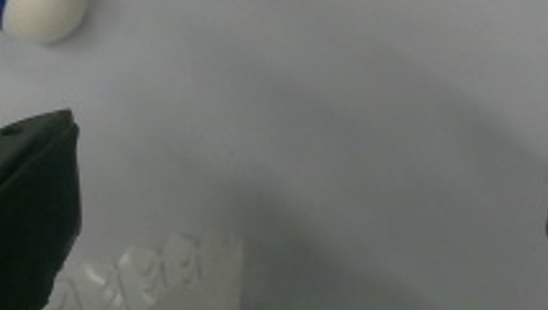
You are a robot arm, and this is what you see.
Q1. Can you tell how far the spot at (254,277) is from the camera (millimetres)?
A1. Roughly 153 millimetres.

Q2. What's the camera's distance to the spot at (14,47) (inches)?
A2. Roughly 6.3 inches.

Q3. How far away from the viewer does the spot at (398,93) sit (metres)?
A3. Roughly 0.168 metres.

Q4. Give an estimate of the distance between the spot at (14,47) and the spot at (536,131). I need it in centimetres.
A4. Roughly 15.8 centimetres.

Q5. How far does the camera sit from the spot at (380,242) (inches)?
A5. Roughly 6.2 inches.

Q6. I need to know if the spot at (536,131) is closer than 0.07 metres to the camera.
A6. Nope.

